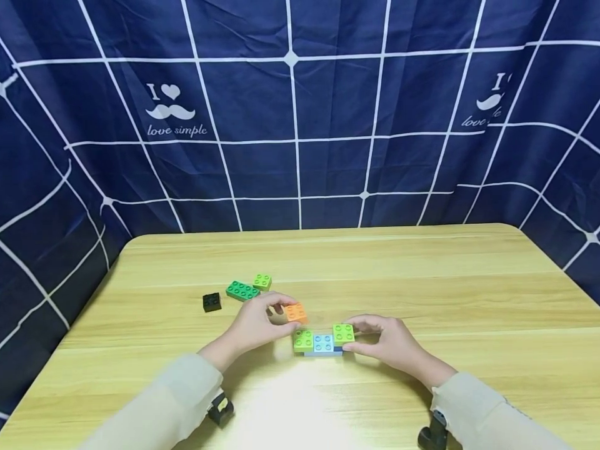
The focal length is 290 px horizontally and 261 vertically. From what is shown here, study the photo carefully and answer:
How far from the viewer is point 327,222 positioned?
760 mm

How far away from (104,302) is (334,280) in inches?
18.19

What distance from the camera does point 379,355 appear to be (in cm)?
43.6

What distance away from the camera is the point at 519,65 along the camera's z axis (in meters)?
0.51

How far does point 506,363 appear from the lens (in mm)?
464

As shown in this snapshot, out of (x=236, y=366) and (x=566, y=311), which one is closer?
(x=236, y=366)

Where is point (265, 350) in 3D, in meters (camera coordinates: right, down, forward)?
(-0.059, 0.240, 0.500)

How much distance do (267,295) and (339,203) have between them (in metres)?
0.34

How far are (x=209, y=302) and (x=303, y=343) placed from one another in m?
0.21

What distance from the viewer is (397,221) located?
0.76 meters

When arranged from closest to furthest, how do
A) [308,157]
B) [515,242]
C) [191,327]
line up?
[191,327] → [308,157] → [515,242]

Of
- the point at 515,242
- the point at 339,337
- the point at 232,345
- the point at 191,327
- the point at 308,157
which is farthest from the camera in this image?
the point at 515,242

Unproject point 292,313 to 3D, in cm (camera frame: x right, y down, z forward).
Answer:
(-1.2, 15.5, 46.2)

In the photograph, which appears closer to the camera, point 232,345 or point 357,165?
point 232,345

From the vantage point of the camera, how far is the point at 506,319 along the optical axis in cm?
54.5

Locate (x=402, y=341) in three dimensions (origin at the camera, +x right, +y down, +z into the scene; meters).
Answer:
(0.151, 0.190, 0.424)

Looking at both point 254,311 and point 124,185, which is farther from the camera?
point 124,185

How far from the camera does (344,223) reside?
0.75 m

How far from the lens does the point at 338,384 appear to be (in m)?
0.45

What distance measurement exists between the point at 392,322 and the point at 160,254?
533 millimetres

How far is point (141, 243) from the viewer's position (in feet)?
2.40

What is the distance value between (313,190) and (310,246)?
0.14 metres

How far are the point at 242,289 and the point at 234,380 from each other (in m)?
0.18
